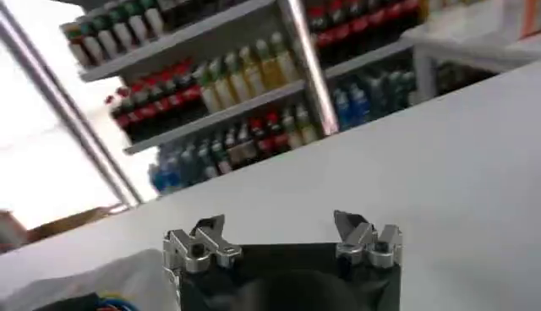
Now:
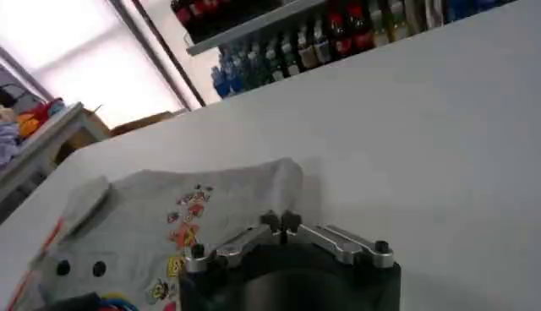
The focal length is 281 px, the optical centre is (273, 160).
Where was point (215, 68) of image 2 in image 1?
[151, 165]
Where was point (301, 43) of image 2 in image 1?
[229, 143]
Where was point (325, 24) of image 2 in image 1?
[249, 126]
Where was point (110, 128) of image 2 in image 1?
[27, 229]
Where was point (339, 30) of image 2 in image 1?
[261, 132]
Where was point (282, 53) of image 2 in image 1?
[213, 151]
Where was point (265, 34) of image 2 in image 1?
[198, 135]
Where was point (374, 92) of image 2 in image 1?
[255, 195]
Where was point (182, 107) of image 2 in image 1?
[118, 202]
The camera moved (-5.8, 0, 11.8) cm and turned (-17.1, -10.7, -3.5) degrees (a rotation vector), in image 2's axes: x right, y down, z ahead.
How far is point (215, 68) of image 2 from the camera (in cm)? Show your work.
Same point in image 1: (151, 165)
Lens distortion: small
Without the rotation = (151, 165) rotated by (17.1, 10.7, 3.5) degrees = (208, 75)
Shift in x = 208 - 215 = -7 px, too small to triangulate
Depth by eye: about 134.0 cm
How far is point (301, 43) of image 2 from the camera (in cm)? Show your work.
Same point in image 1: (229, 143)
Lens distortion: small
Without the rotation = (229, 143) rotated by (17.1, 10.7, 3.5) degrees = (285, 54)
Shift in x = 285 - 301 = -16 px
Pixels from centre = 285 - 273 = 12 px
Depth = (focal length * move right - pixels from centre * move ahead) / shift = (281 * (-5.8) - 12 * 11.8) / (-16) = (-1629.8 - 141.6) / (-16) = -1771.4 / (-16) = 110.7 cm
